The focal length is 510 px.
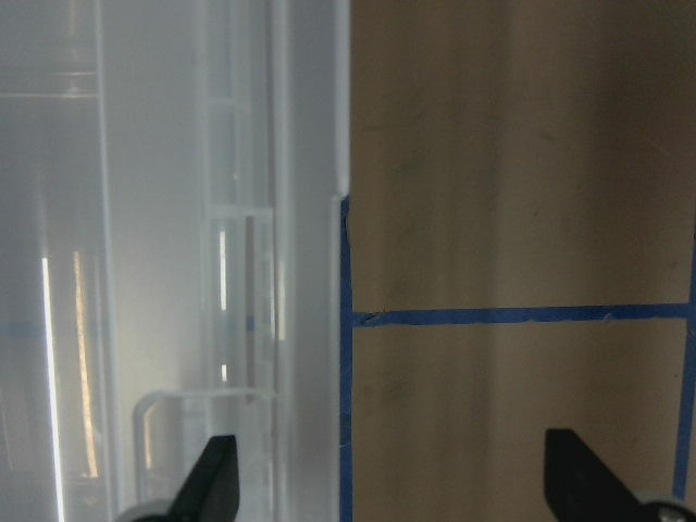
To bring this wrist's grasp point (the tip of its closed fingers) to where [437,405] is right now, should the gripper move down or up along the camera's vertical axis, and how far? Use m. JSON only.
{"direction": "down", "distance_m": 0.038}

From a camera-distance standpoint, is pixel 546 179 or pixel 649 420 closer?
pixel 546 179

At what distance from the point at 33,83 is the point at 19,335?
0.132 meters

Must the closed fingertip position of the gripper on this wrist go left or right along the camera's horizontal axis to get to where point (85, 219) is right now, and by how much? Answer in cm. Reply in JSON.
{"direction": "left", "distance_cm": 14.9}

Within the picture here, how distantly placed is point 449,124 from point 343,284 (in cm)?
11.9

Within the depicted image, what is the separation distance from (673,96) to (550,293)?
0.147 metres

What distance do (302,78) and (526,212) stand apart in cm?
18.8

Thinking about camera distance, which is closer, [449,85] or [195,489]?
[195,489]

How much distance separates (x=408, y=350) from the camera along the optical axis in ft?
1.081

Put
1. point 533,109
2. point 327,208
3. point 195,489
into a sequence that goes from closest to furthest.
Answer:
point 195,489 → point 327,208 → point 533,109

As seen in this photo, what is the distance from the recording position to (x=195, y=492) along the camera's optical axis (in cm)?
11.6

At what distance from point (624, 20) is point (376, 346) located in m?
0.256

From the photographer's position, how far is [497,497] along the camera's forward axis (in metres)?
0.348

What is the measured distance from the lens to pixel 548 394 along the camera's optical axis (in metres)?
0.341

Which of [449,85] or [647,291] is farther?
[647,291]

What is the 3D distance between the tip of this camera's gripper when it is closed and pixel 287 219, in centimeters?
9.8

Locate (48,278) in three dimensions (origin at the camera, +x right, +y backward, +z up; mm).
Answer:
(-160, -267, -9)

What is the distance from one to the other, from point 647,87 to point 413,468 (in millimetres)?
289

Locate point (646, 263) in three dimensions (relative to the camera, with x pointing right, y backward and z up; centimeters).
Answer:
(19.6, -33.3, -0.2)

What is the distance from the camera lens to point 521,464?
0.346m

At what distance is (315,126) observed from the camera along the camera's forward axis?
199mm

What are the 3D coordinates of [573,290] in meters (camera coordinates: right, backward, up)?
(0.147, -0.332, -0.020)

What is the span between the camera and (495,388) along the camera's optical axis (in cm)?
33.7

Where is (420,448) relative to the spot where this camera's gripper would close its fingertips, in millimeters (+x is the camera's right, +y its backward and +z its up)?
(35, -179, -68)

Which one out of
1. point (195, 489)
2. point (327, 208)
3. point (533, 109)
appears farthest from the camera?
point (533, 109)

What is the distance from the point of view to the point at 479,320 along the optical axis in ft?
1.083

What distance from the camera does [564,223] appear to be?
1.069ft
